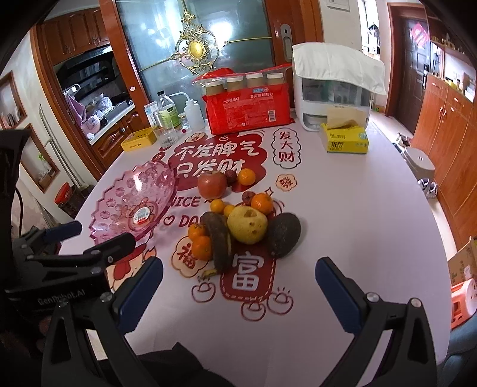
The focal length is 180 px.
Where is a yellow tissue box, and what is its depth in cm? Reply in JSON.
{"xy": [340, 140], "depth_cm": 41.9}
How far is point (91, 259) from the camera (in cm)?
8.4
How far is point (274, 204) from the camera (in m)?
0.38
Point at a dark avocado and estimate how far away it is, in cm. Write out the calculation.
Location: (283, 230)
Opposite edges: (283, 212), (283, 256)
Size in pixels = 256 − 212 = 44 px
True size ≈ 7.3 cm
Distance from the camera = focal length × true size ÷ size in pixels = 180 × 7.3 ÷ 44 = 29.9 cm
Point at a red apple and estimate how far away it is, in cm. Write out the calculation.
Location: (211, 183)
Opposite edges: (197, 185), (227, 185)
Size in pixels = 227 − 197 = 30 px
True size ≈ 6.6 cm
Distance from the camera = focal length × true size ÷ size in pixels = 180 × 6.6 ÷ 30 = 39.6 cm
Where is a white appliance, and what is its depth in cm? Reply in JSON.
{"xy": [337, 76], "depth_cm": 34.8}
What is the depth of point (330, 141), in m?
0.43
